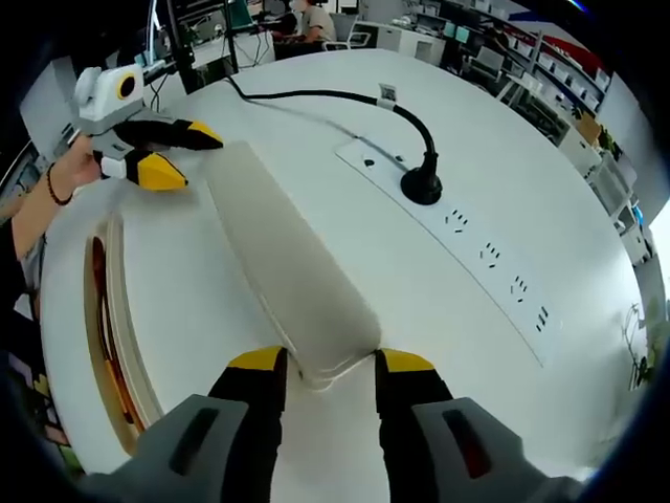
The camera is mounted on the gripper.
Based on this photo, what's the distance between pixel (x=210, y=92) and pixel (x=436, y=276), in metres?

about 0.508 m

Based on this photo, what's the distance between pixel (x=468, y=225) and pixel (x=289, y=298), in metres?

about 0.156 m

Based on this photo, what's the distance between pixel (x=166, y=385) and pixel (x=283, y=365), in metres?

about 0.103 m

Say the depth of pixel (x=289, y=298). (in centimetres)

about 13.5 cm

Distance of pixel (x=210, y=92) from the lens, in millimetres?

about 319 mm

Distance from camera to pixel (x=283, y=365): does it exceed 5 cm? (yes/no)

yes

